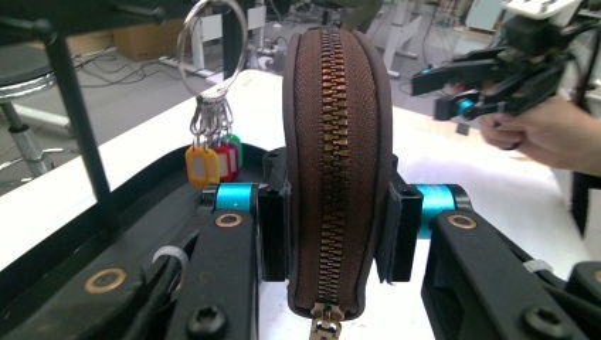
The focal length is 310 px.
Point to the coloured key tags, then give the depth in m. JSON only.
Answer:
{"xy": [211, 162], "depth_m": 0.298}

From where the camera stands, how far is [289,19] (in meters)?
3.53

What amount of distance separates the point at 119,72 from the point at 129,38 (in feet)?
1.02

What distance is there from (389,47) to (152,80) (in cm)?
183.6

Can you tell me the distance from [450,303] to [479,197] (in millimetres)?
356

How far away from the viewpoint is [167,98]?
1.85m

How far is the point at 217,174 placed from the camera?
1.004 ft

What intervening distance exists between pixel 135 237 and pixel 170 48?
2450mm

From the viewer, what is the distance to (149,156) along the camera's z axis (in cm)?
37.7

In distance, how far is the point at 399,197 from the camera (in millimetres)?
79

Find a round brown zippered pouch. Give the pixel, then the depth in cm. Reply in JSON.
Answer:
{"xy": [336, 142], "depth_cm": 8.0}

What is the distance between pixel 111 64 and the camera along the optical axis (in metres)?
2.15

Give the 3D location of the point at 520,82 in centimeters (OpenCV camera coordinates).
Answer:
(20.8, -8.2, 28.8)

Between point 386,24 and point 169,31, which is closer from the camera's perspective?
point 169,31

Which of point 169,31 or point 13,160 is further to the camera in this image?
point 169,31

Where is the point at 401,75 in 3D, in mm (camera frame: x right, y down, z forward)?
(839, -783, 2546)

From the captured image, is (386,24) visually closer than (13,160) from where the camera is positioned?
No

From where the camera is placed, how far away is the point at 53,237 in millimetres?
231

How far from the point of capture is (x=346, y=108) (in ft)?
0.26
